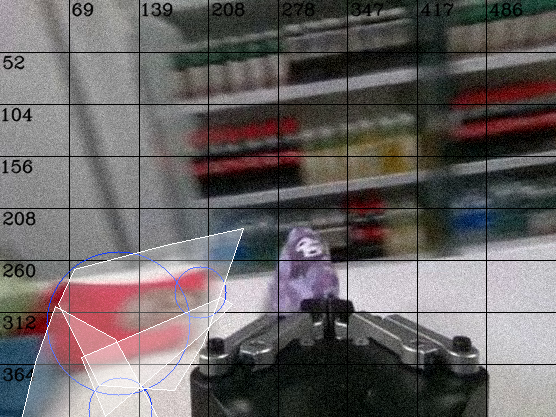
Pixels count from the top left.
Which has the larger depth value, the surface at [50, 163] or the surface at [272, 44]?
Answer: surface at [50, 163]
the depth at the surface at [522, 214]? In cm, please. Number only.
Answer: 137
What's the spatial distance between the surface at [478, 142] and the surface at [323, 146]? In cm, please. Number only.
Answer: 58
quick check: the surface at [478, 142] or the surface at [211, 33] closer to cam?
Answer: surface at [478, 142]
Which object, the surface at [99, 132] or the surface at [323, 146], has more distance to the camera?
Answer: surface at [99, 132]
